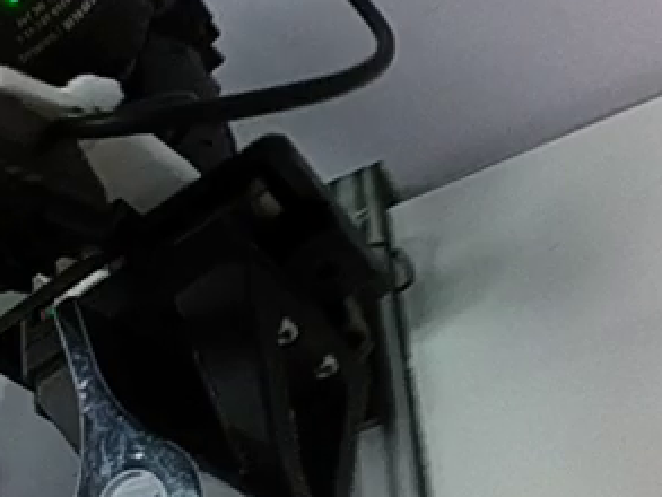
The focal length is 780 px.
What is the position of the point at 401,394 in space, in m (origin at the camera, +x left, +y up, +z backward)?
(-0.055, -0.115, -0.605)

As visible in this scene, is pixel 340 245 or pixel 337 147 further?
pixel 337 147

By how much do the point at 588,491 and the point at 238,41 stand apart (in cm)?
47.1

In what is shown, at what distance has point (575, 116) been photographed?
2.421 ft

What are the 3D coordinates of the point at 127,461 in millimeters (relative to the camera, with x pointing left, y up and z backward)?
(37, -39, -136)

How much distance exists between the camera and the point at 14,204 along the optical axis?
134 mm

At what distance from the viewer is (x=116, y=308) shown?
0.588 ft

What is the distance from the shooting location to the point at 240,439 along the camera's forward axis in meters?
0.160

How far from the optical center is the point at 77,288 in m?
0.191

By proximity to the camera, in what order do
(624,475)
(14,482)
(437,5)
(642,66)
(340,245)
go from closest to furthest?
(340,245) < (624,475) < (437,5) < (642,66) < (14,482)

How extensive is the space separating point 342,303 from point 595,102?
23.64 inches

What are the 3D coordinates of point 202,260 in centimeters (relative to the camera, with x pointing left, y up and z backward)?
(3.0, -0.3, -17.7)

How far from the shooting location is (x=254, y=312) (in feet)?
0.561

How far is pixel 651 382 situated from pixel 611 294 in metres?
0.090

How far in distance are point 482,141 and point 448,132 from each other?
0.122ft

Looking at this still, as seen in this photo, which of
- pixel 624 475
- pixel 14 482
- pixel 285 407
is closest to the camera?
pixel 285 407

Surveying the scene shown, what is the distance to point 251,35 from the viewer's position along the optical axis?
2.207 ft

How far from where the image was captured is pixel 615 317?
0.562 metres

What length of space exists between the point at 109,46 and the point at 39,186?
0.100m

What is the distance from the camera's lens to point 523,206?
0.688 meters

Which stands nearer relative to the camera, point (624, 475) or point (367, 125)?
point (624, 475)

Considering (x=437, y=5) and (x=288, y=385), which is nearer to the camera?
(x=288, y=385)

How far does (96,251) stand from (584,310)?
0.466m
